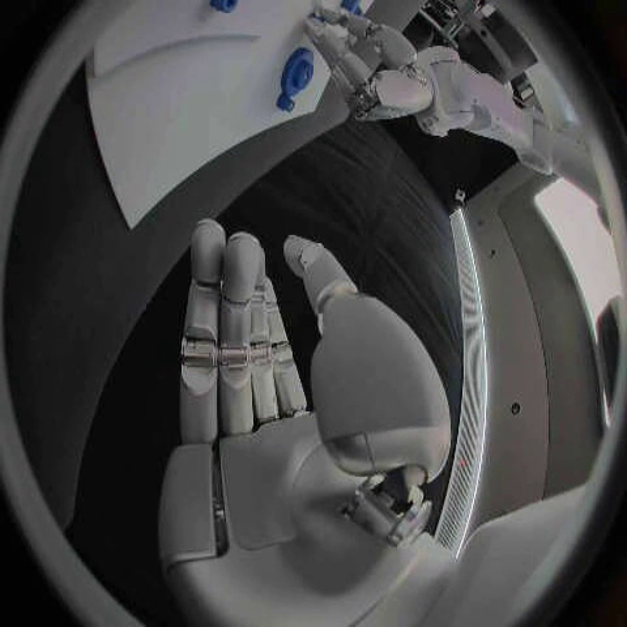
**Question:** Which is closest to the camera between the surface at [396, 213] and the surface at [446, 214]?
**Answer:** The surface at [396, 213]

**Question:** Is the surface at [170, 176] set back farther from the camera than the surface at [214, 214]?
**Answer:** No

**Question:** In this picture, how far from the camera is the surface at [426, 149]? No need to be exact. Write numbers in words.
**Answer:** One hundred ninety centimetres

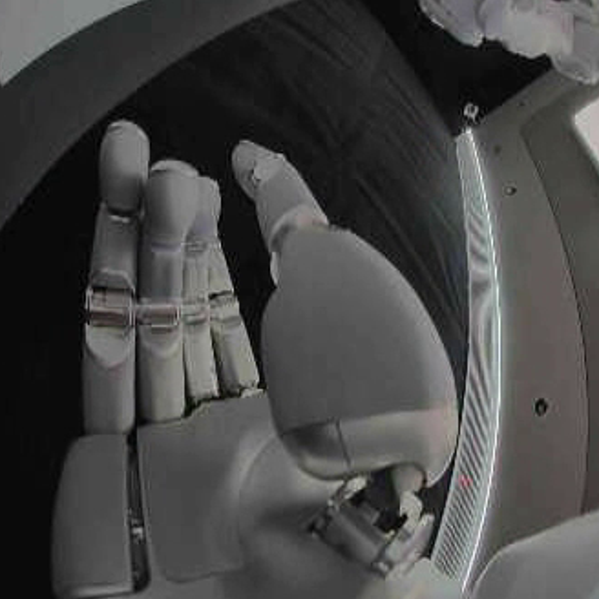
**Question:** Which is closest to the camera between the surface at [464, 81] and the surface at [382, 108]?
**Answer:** The surface at [382, 108]

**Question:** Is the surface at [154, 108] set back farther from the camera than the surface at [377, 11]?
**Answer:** No

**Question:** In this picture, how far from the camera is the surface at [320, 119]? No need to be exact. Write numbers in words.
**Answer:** One hundred four centimetres

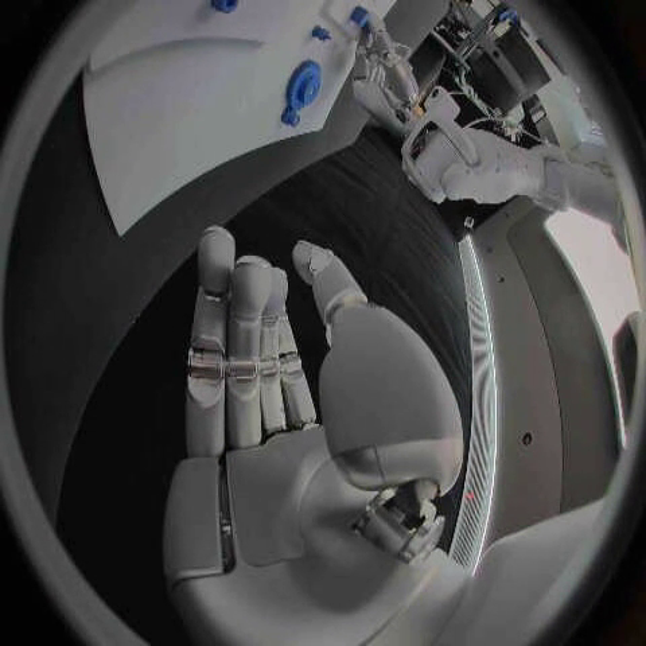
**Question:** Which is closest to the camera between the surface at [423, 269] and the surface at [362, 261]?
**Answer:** The surface at [362, 261]

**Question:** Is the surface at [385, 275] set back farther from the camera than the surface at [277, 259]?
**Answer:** Yes

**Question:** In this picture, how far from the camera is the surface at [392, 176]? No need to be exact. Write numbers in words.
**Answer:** One hundred seventy centimetres

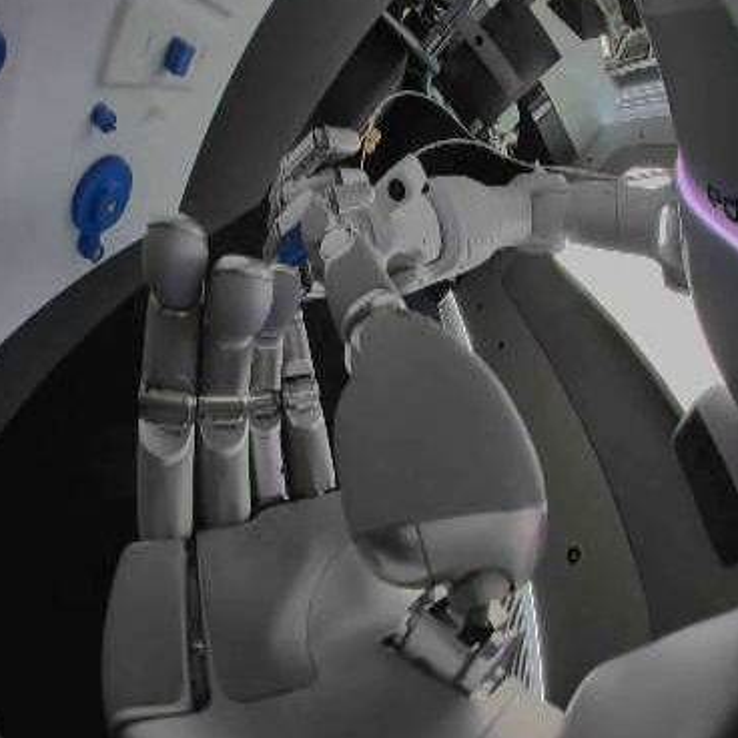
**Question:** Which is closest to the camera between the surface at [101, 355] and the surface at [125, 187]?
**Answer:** The surface at [125, 187]

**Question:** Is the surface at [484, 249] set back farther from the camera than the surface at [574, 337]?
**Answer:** No

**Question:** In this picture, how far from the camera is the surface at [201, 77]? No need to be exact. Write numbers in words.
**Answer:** Sixteen centimetres

